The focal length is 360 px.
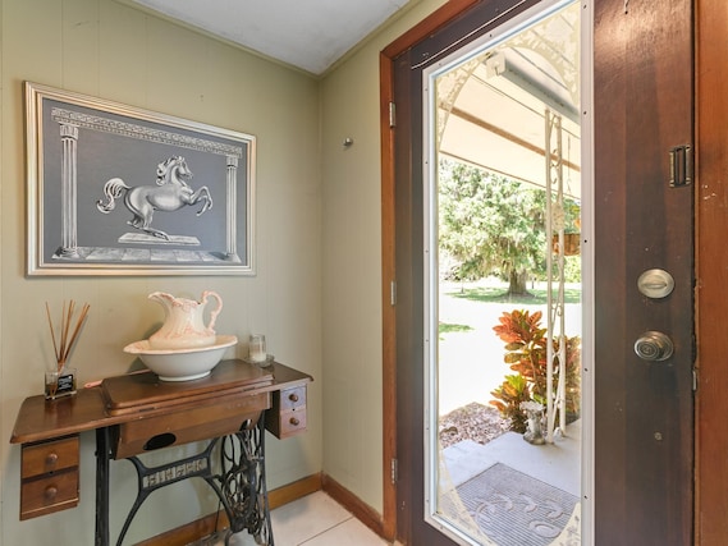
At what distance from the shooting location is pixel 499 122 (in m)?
1.27

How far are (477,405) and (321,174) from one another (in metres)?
1.42

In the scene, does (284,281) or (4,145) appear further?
(284,281)

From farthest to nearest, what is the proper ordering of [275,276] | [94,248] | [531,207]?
[275,276]
[94,248]
[531,207]

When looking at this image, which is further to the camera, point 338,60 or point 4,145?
point 338,60

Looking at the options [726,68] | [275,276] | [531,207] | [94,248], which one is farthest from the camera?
[275,276]

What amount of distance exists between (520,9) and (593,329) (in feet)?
3.33

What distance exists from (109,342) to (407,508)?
4.65ft

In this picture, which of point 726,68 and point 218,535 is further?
point 218,535

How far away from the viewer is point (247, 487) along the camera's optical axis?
151cm

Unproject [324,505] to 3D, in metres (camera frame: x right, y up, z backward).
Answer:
(-0.21, -1.21, -1.85)

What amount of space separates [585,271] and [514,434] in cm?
61

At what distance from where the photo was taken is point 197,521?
1612mm

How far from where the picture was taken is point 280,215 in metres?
1.89

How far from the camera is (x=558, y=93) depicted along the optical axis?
1.09m

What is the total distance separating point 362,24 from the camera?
5.29 feet

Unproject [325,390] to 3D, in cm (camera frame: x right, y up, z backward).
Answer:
(-22, -66, -200)

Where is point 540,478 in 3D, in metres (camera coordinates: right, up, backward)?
(0.57, -0.67, -1.18)

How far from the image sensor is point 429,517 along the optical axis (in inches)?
57.3

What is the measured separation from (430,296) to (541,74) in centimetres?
84

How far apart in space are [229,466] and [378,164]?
1.60 meters

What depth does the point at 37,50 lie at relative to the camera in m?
1.29

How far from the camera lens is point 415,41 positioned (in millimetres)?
1474
